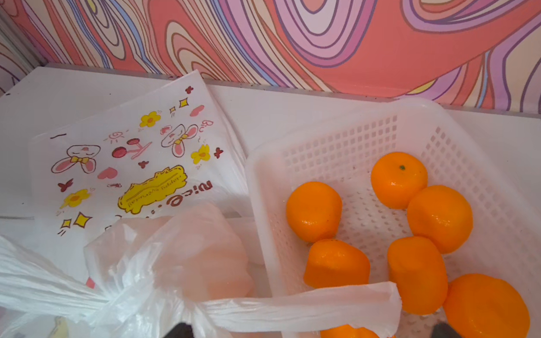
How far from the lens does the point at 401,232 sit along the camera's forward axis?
1.223 ft

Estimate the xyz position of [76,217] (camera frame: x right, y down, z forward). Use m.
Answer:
(-0.292, 0.070, 0.489)

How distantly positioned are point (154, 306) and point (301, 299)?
4.55 inches

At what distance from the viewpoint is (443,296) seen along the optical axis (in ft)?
0.89

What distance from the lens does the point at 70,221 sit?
0.49 m

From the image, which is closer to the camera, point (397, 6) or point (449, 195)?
point (449, 195)

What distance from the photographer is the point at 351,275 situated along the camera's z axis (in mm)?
289

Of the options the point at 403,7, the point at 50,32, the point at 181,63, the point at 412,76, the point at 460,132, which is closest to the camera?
the point at 460,132

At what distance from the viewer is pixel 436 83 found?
0.51m

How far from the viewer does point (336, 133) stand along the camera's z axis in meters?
0.39

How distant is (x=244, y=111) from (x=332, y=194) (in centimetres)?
28.9

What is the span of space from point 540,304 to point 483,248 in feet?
0.24

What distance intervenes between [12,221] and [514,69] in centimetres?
85.4

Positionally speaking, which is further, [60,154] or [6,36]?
[6,36]

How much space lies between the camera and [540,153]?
16.05 inches

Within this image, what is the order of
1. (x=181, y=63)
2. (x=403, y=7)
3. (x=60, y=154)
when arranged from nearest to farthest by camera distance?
(x=403, y=7)
(x=60, y=154)
(x=181, y=63)

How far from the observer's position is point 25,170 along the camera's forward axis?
0.59 metres

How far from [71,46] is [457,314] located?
0.94 m

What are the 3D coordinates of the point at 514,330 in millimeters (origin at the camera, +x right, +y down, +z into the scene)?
(232, 143, 242)

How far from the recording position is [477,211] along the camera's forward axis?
0.31 meters

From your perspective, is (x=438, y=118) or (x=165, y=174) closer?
(x=438, y=118)

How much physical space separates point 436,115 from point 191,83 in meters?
0.47

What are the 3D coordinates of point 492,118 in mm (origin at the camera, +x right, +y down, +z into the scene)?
(395, -84, 465)
